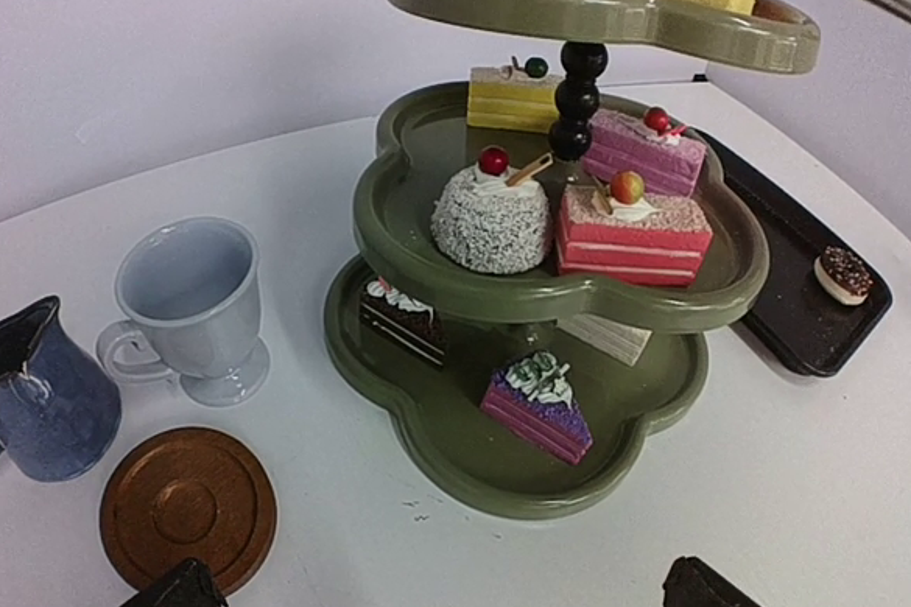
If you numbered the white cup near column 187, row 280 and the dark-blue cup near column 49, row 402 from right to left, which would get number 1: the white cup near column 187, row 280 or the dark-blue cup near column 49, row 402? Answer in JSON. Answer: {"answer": "the white cup"}
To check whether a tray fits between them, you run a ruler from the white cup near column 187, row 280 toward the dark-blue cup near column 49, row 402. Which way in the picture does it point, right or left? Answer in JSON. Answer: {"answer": "left"}
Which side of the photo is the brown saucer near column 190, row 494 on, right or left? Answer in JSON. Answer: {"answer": "left"}
